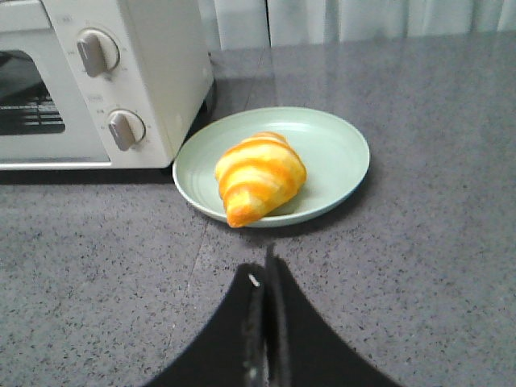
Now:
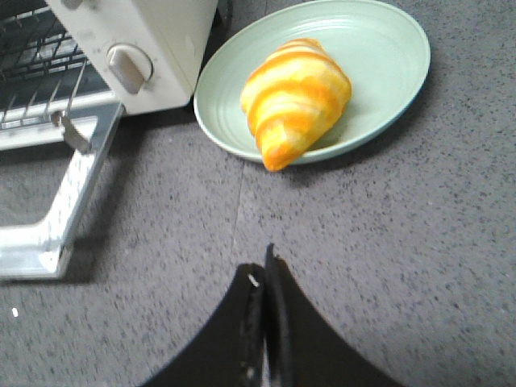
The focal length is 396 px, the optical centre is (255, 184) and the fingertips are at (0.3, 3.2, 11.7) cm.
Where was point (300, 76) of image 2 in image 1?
[268, 157]
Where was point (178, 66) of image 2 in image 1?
[167, 135]
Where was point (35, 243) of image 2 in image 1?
out of view
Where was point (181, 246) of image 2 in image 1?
[138, 284]
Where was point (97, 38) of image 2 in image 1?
[103, 101]
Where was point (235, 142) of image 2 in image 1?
[203, 203]
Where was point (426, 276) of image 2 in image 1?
[349, 330]
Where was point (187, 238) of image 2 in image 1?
[145, 278]
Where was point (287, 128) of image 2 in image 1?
[251, 194]
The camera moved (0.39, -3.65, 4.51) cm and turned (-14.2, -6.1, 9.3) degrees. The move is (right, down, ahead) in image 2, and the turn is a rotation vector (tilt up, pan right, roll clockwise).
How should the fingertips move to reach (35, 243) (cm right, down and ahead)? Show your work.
Match in image 1: out of view, so can't triangulate
Depth by eye ≈ 29.6 cm
Right of the camera = (x − centre x) × depth / focal length = (35 − 255) × 29.6 / 396 = -16.4 cm
Down from the camera = (y − centre y) × depth / focal length = (243 − 184) × 29.6 / 396 = 4.4 cm
Offset = (right, down, depth) − fingertips = (-16.4, 4.4, 29.6) − (0.3, 3.2, 11.7) = (-16.7, 1.2, 17.9) cm
Would the fingertips close on that exact spot? no
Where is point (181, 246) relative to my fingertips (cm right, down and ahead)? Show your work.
Match in image 1: (138, 284)
Lens distortion: small
Corrected for the turn = (138, 284) rotated by (14.2, 6.1, -9.3) degrees = (195, 196)
Parallax in y = 196 − 246 = -50 px
Pixels from centre = 196 − 184 = 12 px
Depth = (focal length × move down − pixels from centre × move ahead) / parallax = (396 × (-3.65) − 12 × 4.51) / (-50) = (-1445.4 − 54.12) / (-50) = -1499.52 / (-50) = 30.0 cm
Right of the camera = (x − centre x) × depth / focal length = (181 − 255) × 30.0 / 396 = -5.6 cm
Down from the camera = (y − centre y) × depth / focal length = (246 − 184) × 30.0 / 396 = 4.7 cm
Offset = (right, down, depth) − fingertips = (-5.6, 4.7, 30.0) − (0.3, 3.2, 11.7) = (-5.9, 1.5, 18.3) cm
Would the fingertips close on that exact spot? no
